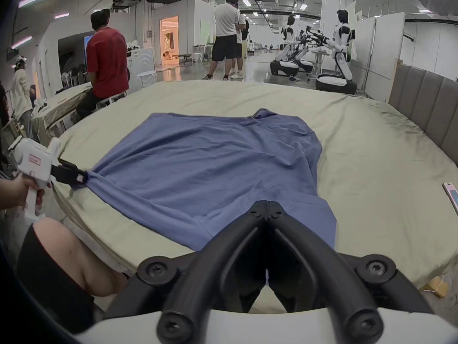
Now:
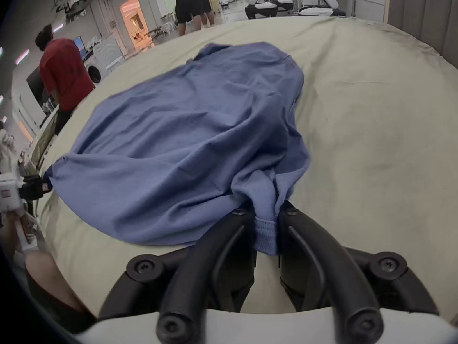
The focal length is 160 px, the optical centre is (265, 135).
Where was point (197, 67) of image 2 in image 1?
[257, 124]
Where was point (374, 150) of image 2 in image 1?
[350, 186]
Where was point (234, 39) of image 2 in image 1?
[273, 104]
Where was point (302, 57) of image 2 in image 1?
[321, 134]
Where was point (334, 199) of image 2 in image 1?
[331, 201]
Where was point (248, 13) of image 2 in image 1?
[272, 67]
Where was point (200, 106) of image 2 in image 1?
[268, 151]
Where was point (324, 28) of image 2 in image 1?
[336, 109]
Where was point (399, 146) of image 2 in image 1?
[364, 187]
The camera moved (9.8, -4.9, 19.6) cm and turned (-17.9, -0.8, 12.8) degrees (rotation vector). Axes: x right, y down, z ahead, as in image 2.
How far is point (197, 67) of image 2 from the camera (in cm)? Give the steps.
Same point in image 1: (257, 124)
Lens distortion: too large to triangulate
Depth by eye ≈ 31.1 cm
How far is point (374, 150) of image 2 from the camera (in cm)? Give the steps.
Same point in image 1: (350, 186)
Lens distortion: too large to triangulate
Depth by eye ≈ 14.4 cm
